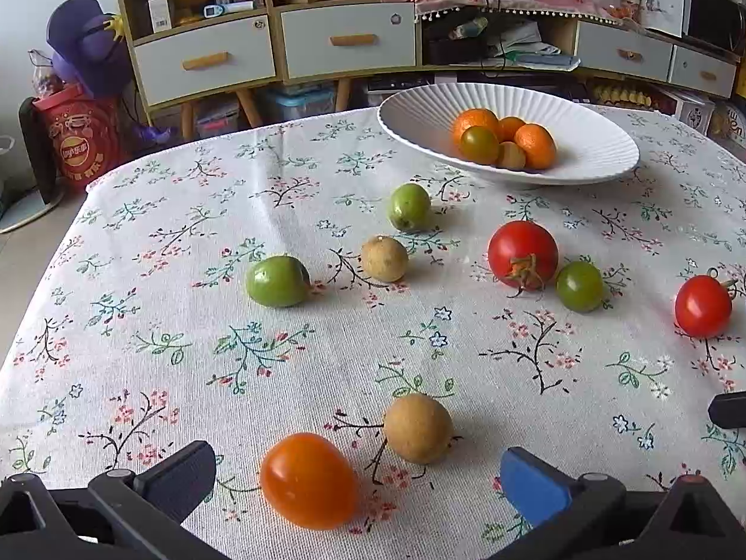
### Compared with the big red tomato near [523, 254], which side is the orange tomato near [309, 481] on in the image, left or right?
Left

### Compared to the big red tomato near [523, 254], which way vertically is the tan round fruit near [418, 428] in the image, down or up?
Down

### Relative to the photo, should the white ribbed bowl near [420, 109] be pushed down or up so it arrives at the orange tomato near [309, 481]?
Down

### Robot gripper fingers open to 80 mm: is the orange tomato near [309, 481] narrow enough to fit between them?
Yes

### compared to the orange tomato near [309, 481], is the big red tomato near [523, 254] farther from or closer to the camera?
Farther

### Quick one: is the white ribbed bowl near [420, 109] closer to the lens than the orange tomato near [309, 481], or farther?
Farther

### In terms of width, is the tan round fruit near [418, 428] larger than 40 mm?
No

### If someone dragged the white ribbed bowl near [420, 109] to the tan round fruit near [418, 428], would that drag bring the object closer to the camera or farther from it?
Closer

